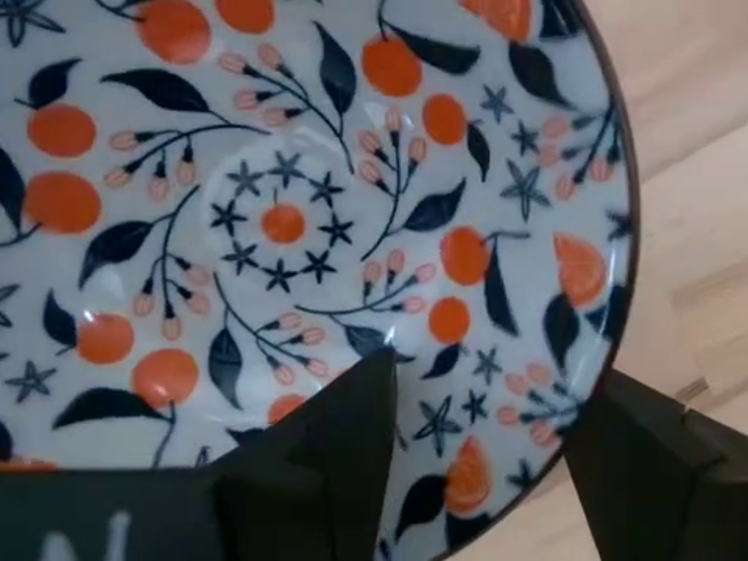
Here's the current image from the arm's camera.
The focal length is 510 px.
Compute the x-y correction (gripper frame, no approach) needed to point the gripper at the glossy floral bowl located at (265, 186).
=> left 4.8 centimeters; up 3.7 centimeters
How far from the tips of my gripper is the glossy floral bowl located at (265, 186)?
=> 6.4 centimeters
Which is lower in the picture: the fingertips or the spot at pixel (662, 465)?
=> the spot at pixel (662, 465)
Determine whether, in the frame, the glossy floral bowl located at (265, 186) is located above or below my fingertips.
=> above
